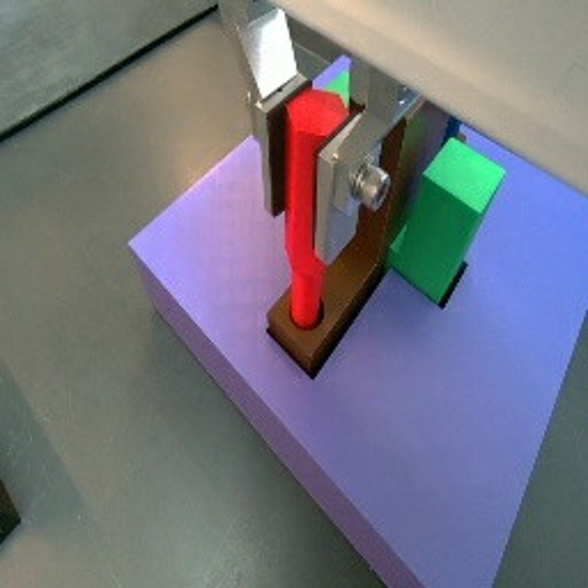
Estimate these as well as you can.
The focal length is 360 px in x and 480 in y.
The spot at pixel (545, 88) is 19.0 cm above the table.
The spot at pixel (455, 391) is 5.3 cm above the table.
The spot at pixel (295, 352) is 5.8 cm above the table.
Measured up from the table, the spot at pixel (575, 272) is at 5.3 cm.
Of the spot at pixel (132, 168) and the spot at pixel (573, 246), the spot at pixel (132, 168) is lower.
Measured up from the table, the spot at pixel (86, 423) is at 0.0 cm.
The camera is 22.1 cm above the table.
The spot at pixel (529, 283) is 5.3 cm above the table.
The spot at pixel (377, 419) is 5.3 cm above the table.
